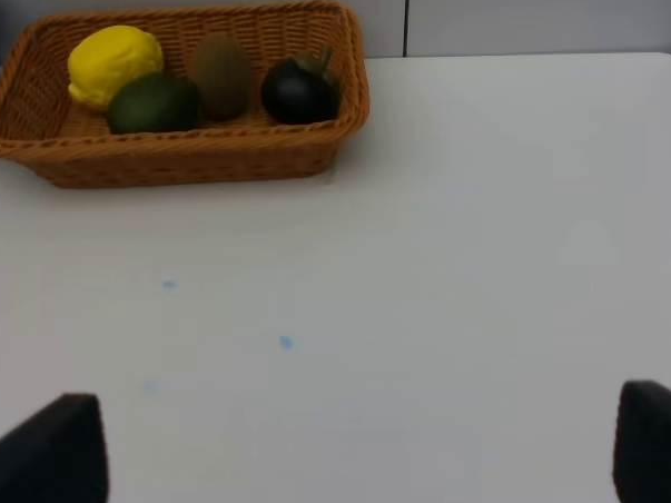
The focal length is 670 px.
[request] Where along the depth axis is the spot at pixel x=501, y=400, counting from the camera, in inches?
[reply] 16.6 in
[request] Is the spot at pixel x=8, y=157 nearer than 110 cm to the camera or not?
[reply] yes
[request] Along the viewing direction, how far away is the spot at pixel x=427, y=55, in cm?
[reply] 69.6 cm
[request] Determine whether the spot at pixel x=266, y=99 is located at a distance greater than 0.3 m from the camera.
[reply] yes
